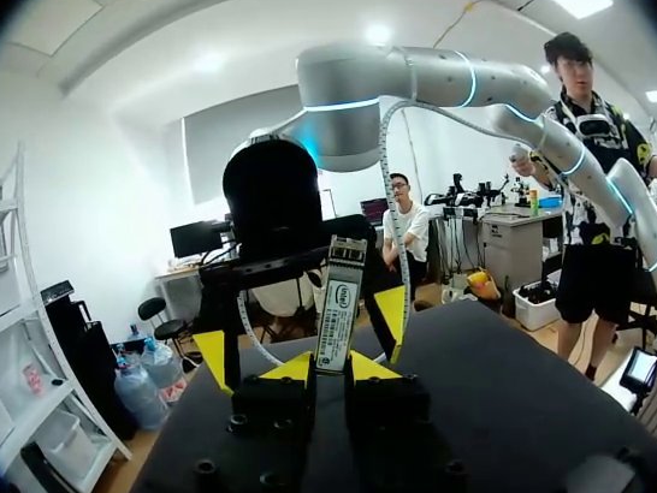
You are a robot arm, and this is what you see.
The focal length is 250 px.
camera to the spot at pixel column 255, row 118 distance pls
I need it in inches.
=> 101.9 in
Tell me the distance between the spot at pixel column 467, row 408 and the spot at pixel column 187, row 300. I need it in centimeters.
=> 312.4 cm
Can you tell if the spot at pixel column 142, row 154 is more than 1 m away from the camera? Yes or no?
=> yes
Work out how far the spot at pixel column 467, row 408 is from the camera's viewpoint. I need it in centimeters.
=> 25.5 cm
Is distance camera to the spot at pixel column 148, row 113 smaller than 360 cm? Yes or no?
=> yes
